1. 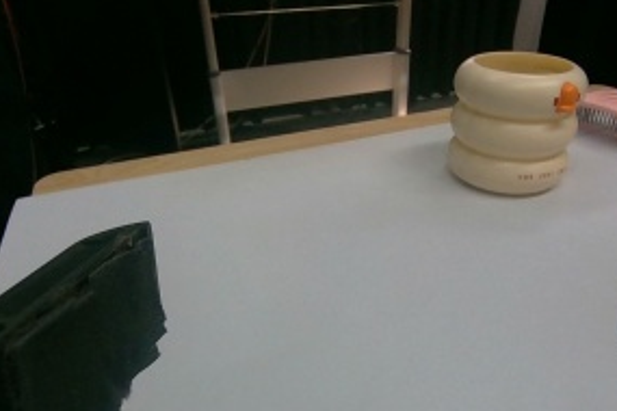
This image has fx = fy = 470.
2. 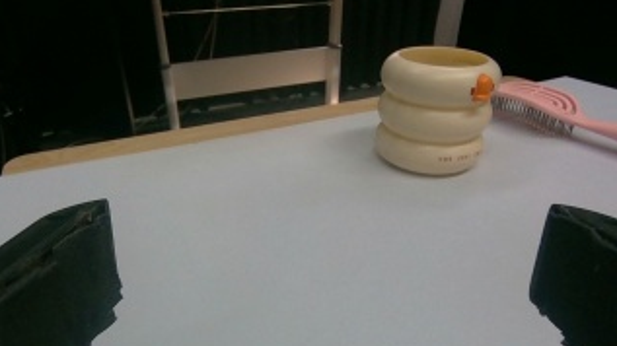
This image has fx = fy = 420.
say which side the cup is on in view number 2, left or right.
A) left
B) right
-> B
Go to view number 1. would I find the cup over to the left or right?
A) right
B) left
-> A
